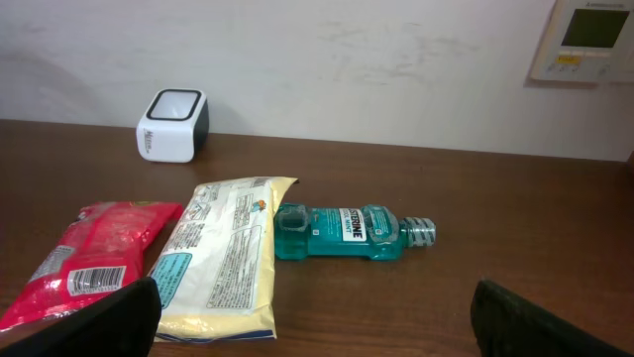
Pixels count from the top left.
Based on the image, should the gripper go right or left to line up with the bottle?

right

Would moving the gripper to the right take it away from the barcode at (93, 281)? (Y/N)

Y

Will moving the gripper forward by 12 in overshoot the barcode at the fingertips? (Y/N)

Y

